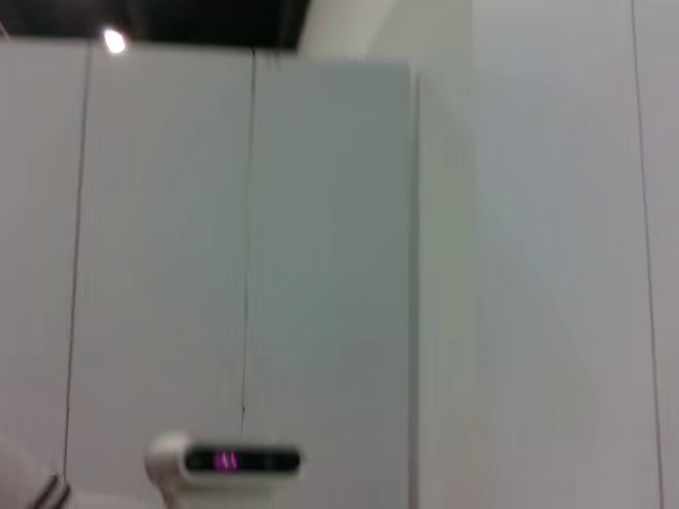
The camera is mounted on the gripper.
How do the spot at column 406, row 21 and the spot at column 445, row 110 compare, which is closer to the camera? Answer: spot at column 445, row 110
Is it the case that the spot at column 619, row 363 is closer to the camera than the spot at column 275, row 411? Answer: yes
distance camera the spot at column 70, row 74
I need it in m. A rough figure will do. Number only. Answer: 1.4
Find the depth of the spot at column 225, row 187. I need it in m. A rough figure will do. Number only. Answer: 1.4
